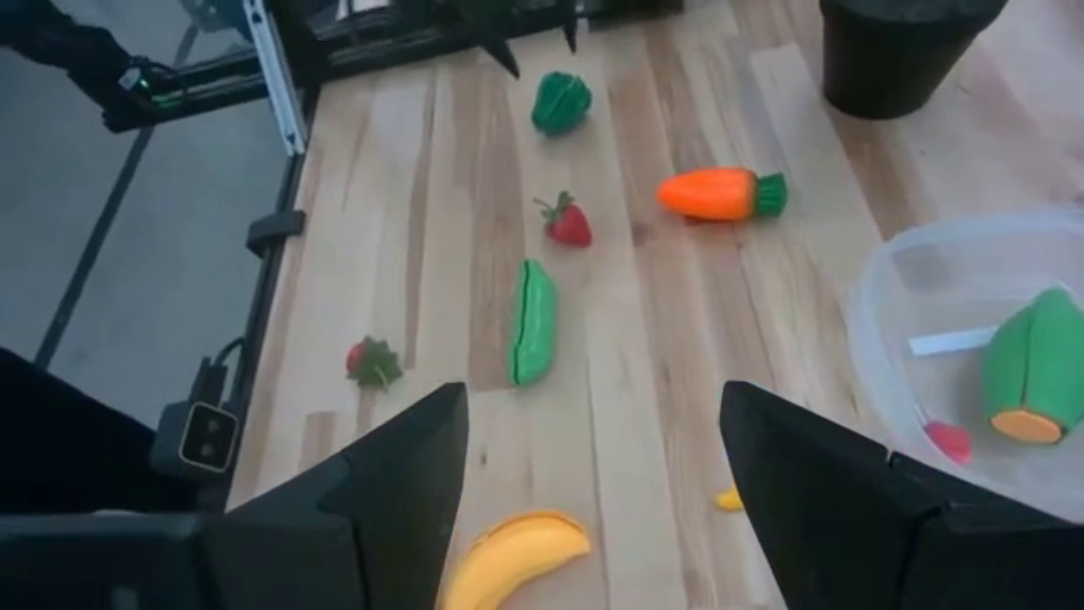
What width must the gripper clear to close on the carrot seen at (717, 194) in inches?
1.5
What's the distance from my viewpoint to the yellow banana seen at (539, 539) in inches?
12.6
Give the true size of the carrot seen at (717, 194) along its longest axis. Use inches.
3.6
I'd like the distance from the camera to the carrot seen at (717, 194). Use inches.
15.9
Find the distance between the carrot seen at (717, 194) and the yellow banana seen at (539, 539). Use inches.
10.5
